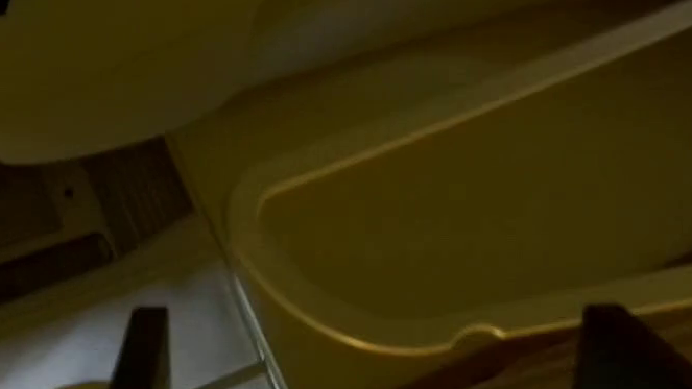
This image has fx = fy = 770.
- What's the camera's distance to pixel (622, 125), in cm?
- 170.5 cm.
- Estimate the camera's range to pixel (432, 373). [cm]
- 126.1 cm.
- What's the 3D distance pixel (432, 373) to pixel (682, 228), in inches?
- 27.1 in.
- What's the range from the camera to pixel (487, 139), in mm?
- 1574 mm.
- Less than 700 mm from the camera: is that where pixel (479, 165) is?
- No.
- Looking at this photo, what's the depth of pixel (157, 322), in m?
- 0.145 m.
